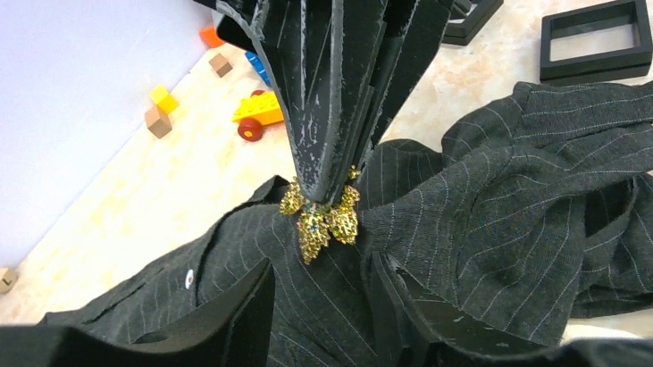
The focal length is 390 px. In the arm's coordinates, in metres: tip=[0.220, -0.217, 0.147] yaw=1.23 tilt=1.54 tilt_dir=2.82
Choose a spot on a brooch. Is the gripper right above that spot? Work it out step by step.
Brooch: pixel (327, 221)
Where the gripper would land: (326, 264)
Gap right in the picture: about 0.008 m
Gap up in the picture: about 0.007 m
Picture right, in the arm's axes = (cos(yaw), sin(yaw)) = (cos(1.23), sin(1.23)) = (0.334, 0.942)
Picture up, in the arm's axes = (-sin(yaw), cos(yaw)) = (-0.942, 0.334)
Move = gap right * picture right + gap up * picture up = 0.008 * (0.334, 0.942) + 0.007 * (-0.942, 0.334) = (-0.004, 0.010) m
Target = tip + move = (0.220, -0.217) + (-0.004, 0.010) = (0.216, -0.207) m
Distance to move = sqrt((-0.004)^2 + 0.010^2) = 0.011 m
Lined up (within 0.02 m)? 0.011 < 0.02, so yes
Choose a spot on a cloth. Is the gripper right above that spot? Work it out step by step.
Cloth: pixel (524, 219)
Where the gripper would land: (326, 264)
Gap right in the picture: about 0.078 m
Gap up in the picture: about 0.040 m
Picture right, in the arm's axes = (cos(yaw), sin(yaw)) = (cos(1.23), sin(1.23)) = (0.334, 0.942)
Picture up, in the arm's axes = (-sin(yaw), cos(yaw)) = (-0.942, 0.334)
Move = gap right * picture right + gap up * picture up = 0.078 * (0.334, 0.942) + 0.040 * (-0.942, 0.334) = (-0.012, 0.087) m
Target = tip + move = (0.220, -0.217) + (-0.012, 0.087) = (0.208, -0.130) m
Distance to move = sqrt((-0.012)^2 + 0.087^2) = 0.088 m
Lined up (within 0.02 m)? 0.088 >= 0.02, so no
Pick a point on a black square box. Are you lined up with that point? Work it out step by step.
Black square box: pixel (624, 62)
Where the gripper would land: (326, 264)
Gap right in the picture: about 0.185 m
Gap up in the picture: about 0.182 m
Picture right, in the arm's axes = (cos(yaw), sin(yaw)) = (cos(1.23), sin(1.23)) = (0.334, 0.942)
Picture up, in the arm's axes = (-sin(yaw), cos(yaw)) = (-0.942, 0.334)
Move = gap right * picture right + gap up * picture up = 0.185 * (0.334, 0.942) + 0.182 * (-0.942, 0.334) = (-0.110, 0.235) m
Target = tip + move = (0.220, -0.217) + (-0.110, 0.235) = (0.110, 0.018) m
Distance to move = sqrt((-0.110)^2 + 0.235^2) = 0.259 m
Lined up (within 0.02 m)? 0.259 >= 0.02, so no
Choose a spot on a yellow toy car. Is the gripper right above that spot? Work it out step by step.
Yellow toy car: pixel (258, 112)
Where the gripper would land: (326, 264)
Gap right in the picture: about -0.133 m
Gap up in the picture: about 0.285 m
Picture right, in the arm's axes = (cos(yaw), sin(yaw)) = (cos(1.23), sin(1.23)) = (0.334, 0.942)
Picture up, in the arm's axes = (-sin(yaw), cos(yaw)) = (-0.942, 0.334)
Move = gap right * picture right + gap up * picture up = -0.133 * (0.334, 0.942) + 0.285 * (-0.942, 0.334) = (-0.313, -0.030) m
Target = tip + move = (0.220, -0.217) + (-0.313, -0.030) = (-0.093, -0.247) m
Distance to move = sqrt((-0.313)^2 + (-0.030)^2) = 0.314 m
Lined up (within 0.02 m)? 0.314 >= 0.02, so no
